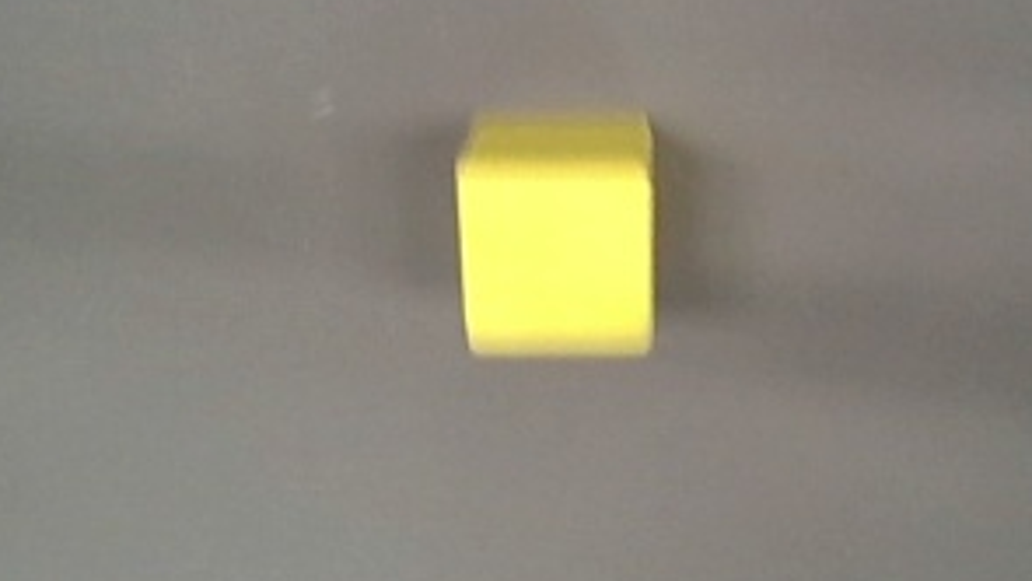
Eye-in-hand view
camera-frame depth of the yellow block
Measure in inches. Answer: 13.7 inches.
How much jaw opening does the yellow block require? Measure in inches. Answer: 2.0 inches.
